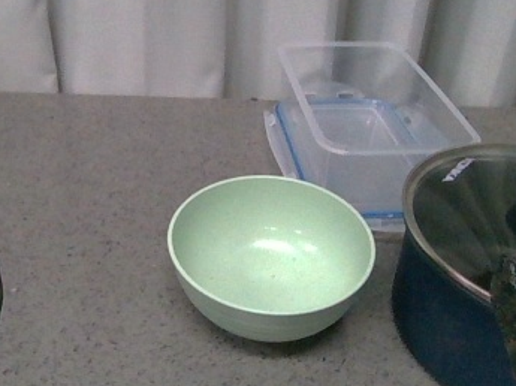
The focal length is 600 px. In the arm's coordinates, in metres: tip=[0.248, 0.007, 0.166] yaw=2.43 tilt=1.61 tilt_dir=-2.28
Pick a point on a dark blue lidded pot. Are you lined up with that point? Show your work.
Dark blue lidded pot: at (449, 343)
Going straight down, the gripper lands: below the picture
Error right in the picture ≈ 0.140 m
Error up in the picture ≈ 0.172 m
Picture right, in the arm's axes = (cos(yaw), sin(yaw)) = (cos(2.43), sin(2.43)) = (-0.757, 0.653)
Picture up, in the arm's axes = (-sin(yaw), cos(yaw)) = (-0.653, -0.757)
Move = error right × picture right + error up × picture up = 0.140 × (-0.757, 0.653) + 0.172 × (-0.653, -0.757) = (-0.218, -0.039) m
New position = tip + move = (0.248, 0.007) + (-0.218, -0.039) = (0.030, -0.032) m
Distance to move = √((-0.218)² + (-0.039)²) = 0.221 m
Lined up (within 0.02 m)? 0.221 ≥ 0.02, so no
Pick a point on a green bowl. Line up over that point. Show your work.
Green bowl: at (271, 255)
Going straight down, the gripper lands: below the picture
Error right in the picture ≈ 0.049 m
Error up in the picture ≈ 0.279 m
Picture right, in the arm's axes = (cos(yaw), sin(yaw)) = (cos(2.43), sin(2.43)) = (-0.757, 0.653)
Picture up, in the arm's axes = (-sin(yaw), cos(yaw)) = (-0.653, -0.757)
Move = error right × picture right + error up × picture up = 0.049 × (-0.757, 0.653) + 0.279 × (-0.653, -0.757) = (-0.219, -0.179) m
New position = tip + move = (0.248, 0.007) + (-0.219, -0.179) = (0.029, -0.172) m
Distance to move = √((-0.219)² + (-0.179)²) = 0.283 m
Lined up before the move (within 0.02 m)? 0.283 ≥ 0.02, so no
